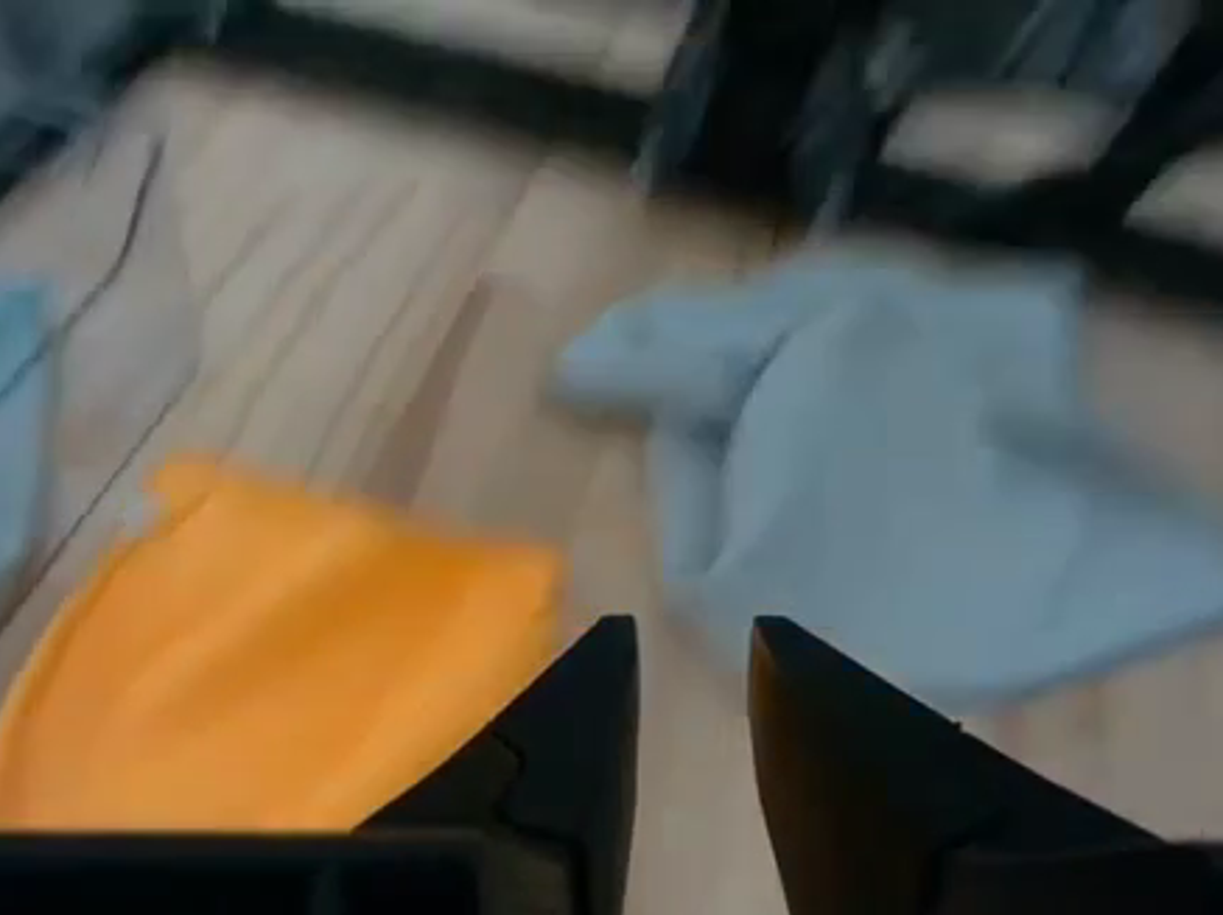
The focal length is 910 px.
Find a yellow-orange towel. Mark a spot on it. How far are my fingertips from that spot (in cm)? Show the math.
Where the fingertips would meet: at (708, 671), depth ≈ 11.0 cm
Yellow-orange towel: at (298, 642), depth ≈ 32.9 cm
Forward = object depth − fingertip depth = 32.9 − 11.0 = 21.9 cm
Right of the fingertips ≈ -12.9 cm
Down from the fingertips ≈ 2.8 cm
Total distance = √(forward² + right² + down²) = √(21.9² + (-12.9)² + 2.8²) = 25.6 cm
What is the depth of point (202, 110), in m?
0.539
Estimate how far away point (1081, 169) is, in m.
0.502
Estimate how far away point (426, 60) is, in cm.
57.2
